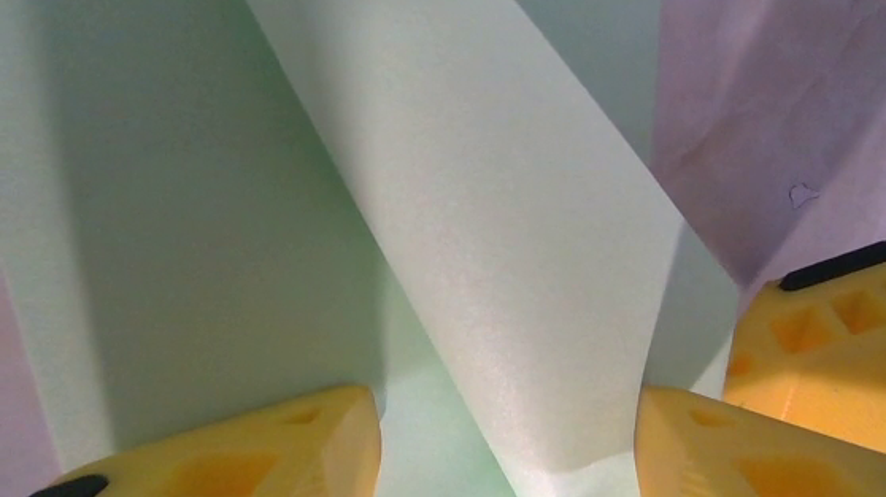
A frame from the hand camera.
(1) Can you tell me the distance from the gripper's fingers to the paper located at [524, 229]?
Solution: 0.034 m
